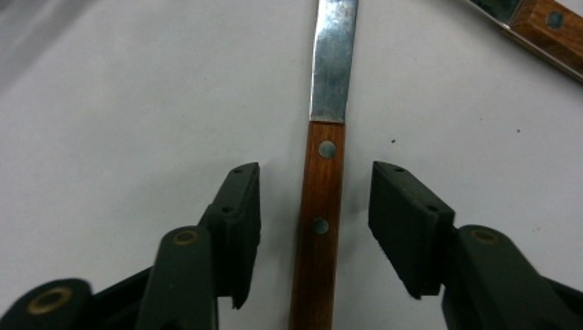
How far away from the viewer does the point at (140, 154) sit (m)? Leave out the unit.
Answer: 0.11
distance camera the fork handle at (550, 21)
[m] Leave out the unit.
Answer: 0.10
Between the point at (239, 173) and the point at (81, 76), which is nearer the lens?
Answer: point at (239, 173)
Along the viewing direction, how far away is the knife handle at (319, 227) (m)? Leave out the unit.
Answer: 0.10
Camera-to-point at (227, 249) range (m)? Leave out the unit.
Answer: 0.07
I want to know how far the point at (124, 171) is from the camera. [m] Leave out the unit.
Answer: 0.11
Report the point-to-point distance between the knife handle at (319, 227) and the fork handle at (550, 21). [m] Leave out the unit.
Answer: 0.11
